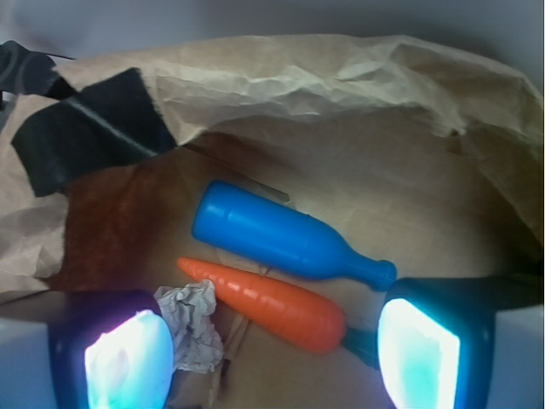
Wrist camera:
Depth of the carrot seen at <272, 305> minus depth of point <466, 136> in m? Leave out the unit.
0.038
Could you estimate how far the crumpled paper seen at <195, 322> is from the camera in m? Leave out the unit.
0.132
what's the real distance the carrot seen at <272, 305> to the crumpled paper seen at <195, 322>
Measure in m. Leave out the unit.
0.040
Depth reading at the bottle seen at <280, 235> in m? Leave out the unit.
0.140
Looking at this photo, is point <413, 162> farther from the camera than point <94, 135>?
yes
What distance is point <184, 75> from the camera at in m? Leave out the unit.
0.066
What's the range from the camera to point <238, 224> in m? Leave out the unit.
0.138
